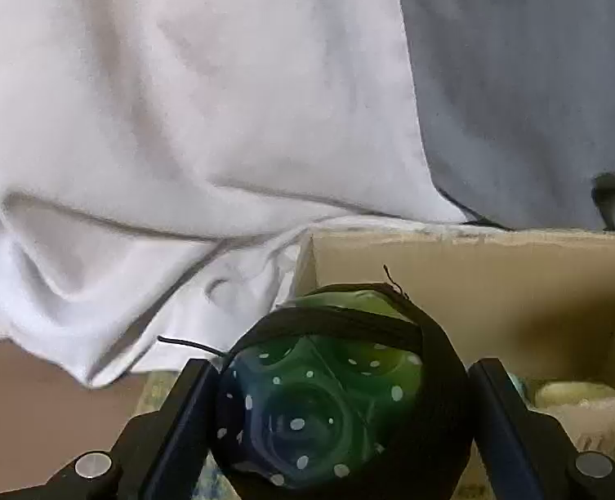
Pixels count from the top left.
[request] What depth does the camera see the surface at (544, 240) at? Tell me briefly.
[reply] Roughly 298 mm from the viewpoint.
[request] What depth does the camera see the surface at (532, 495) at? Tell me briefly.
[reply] Roughly 70 mm from the viewpoint.
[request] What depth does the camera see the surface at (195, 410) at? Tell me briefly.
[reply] Roughly 96 mm from the viewpoint.
